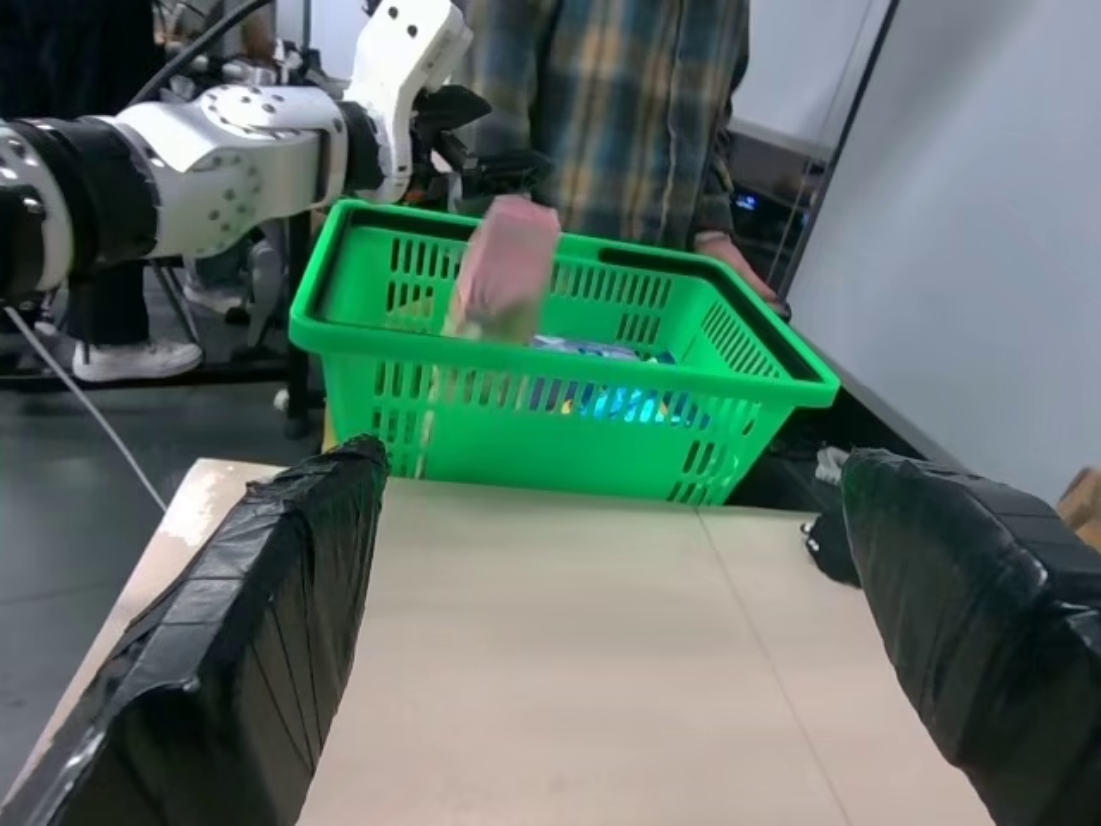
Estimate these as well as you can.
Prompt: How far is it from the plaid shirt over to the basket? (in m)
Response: 0.45 m

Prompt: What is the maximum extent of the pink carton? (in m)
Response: 0.10 m

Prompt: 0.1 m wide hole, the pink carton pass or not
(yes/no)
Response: Yes

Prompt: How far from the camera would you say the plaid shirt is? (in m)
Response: 0.79 m

